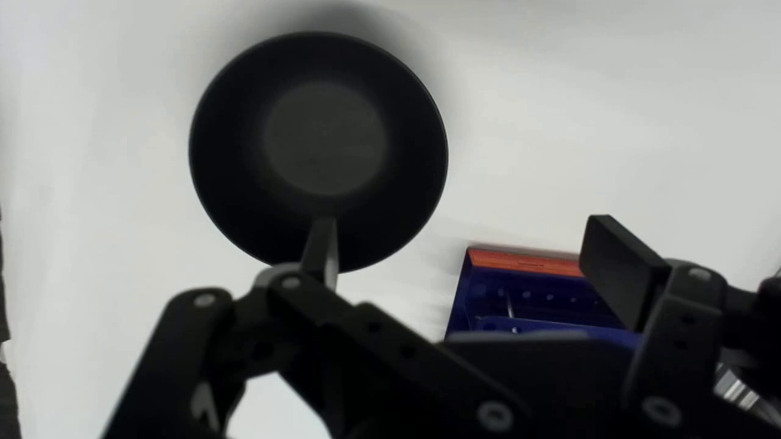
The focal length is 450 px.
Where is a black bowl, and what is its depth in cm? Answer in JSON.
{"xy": [323, 137], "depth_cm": 36.7}
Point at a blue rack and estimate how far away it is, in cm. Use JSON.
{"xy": [537, 286], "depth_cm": 40.8}
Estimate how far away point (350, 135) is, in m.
0.37
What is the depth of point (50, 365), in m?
0.44
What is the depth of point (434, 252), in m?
0.42
